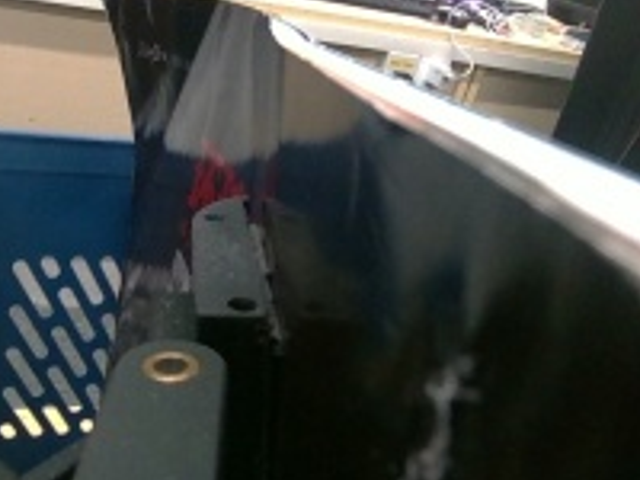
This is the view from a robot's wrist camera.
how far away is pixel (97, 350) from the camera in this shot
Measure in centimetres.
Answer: roughly 26.4 cm
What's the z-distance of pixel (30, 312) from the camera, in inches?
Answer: roughly 9.5 in
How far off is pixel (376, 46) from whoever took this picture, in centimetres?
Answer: roughly 165.0 cm
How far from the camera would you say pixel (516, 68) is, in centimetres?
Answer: roughly 185.3 cm
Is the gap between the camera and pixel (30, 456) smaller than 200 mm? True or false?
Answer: false
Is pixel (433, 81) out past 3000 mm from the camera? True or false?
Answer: false
